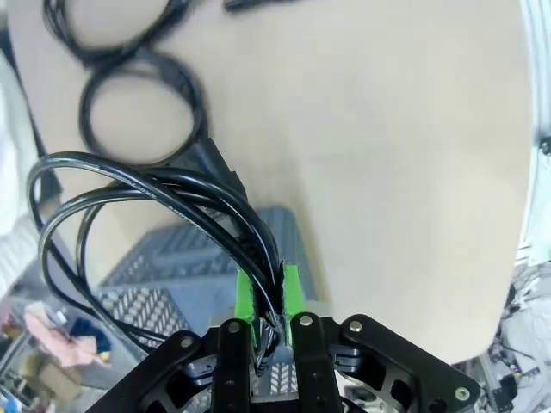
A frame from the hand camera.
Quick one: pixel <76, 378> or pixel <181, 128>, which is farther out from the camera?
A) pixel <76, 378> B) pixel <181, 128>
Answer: A
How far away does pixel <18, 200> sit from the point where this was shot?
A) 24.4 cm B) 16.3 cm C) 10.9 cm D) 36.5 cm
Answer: D
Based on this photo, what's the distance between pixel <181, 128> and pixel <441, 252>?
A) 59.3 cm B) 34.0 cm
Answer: B
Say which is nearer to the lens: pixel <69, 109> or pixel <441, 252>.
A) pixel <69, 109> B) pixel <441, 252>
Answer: A
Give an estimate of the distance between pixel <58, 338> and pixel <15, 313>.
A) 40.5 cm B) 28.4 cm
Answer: A
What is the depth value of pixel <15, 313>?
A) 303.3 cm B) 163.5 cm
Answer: B
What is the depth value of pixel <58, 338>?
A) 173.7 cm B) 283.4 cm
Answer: A
